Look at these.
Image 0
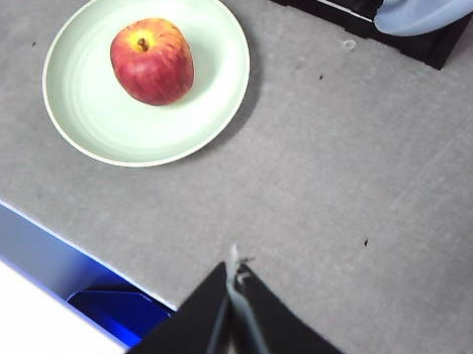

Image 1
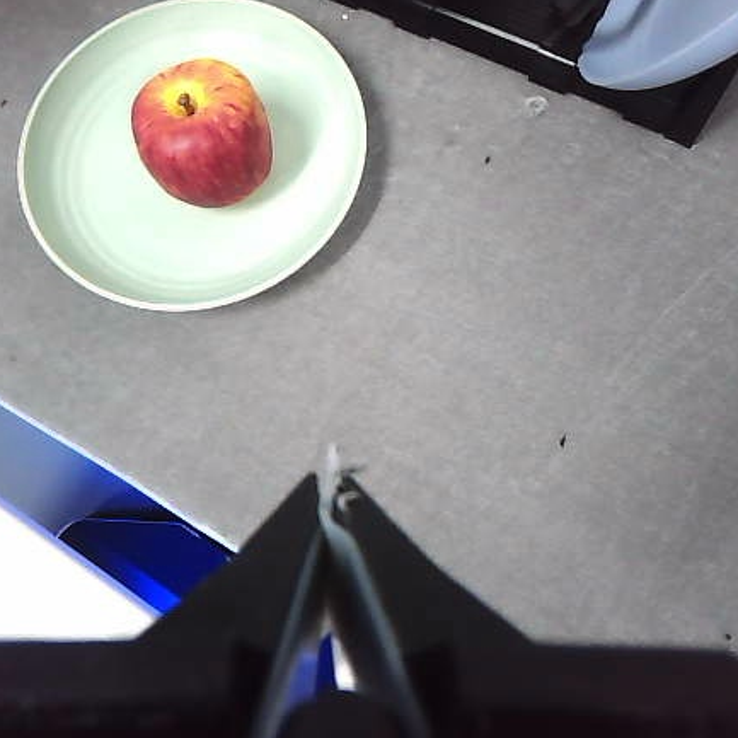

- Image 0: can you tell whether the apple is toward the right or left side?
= left
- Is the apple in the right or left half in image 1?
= left
